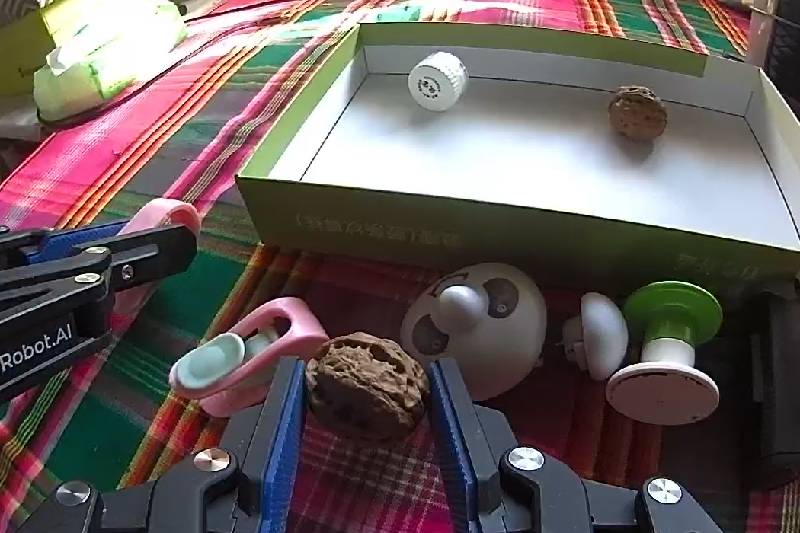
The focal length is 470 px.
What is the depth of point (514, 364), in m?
0.123
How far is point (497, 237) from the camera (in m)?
0.142
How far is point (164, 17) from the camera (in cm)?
36.2
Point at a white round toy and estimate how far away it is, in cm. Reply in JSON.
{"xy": [660, 389], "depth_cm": 10.1}
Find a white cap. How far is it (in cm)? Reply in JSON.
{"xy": [440, 80], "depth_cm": 21.7}
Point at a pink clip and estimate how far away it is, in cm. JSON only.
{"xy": [244, 386], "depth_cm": 13.2}
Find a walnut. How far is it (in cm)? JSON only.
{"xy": [367, 389], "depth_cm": 10.5}
